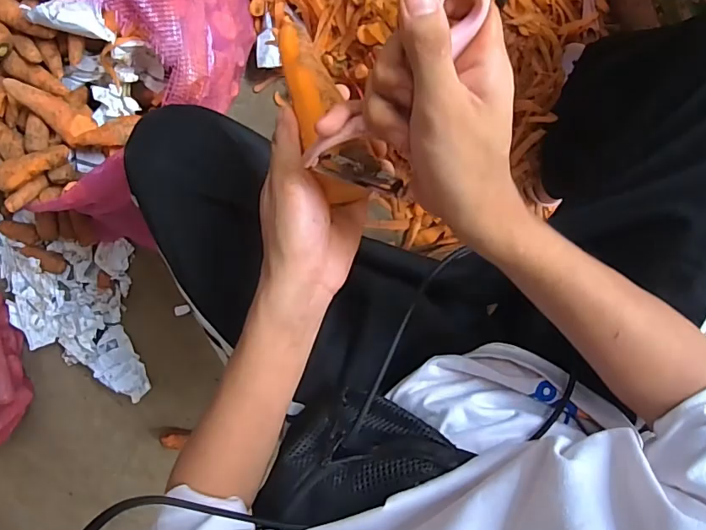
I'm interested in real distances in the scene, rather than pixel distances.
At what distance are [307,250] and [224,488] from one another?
0.187 meters

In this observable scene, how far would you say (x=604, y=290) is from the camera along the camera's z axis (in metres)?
0.271

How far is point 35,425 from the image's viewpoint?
1039 millimetres

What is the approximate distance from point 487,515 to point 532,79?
0.556 m

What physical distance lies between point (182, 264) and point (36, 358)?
2.646 ft

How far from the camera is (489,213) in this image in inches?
9.61

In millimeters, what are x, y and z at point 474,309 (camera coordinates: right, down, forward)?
(113, 43, 476)

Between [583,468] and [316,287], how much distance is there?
19.7cm

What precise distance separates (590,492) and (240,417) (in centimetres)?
22.5

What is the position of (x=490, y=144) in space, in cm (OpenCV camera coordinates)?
(6.4, -5.4, 23.0)

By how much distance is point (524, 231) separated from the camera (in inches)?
9.96

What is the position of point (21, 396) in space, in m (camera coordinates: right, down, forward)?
(-0.681, 0.301, 0.906)

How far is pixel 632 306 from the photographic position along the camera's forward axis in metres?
0.273

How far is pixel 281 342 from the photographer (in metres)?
0.328

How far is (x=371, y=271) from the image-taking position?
421mm

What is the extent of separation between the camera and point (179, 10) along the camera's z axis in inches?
21.33

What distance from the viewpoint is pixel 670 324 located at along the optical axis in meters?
0.275
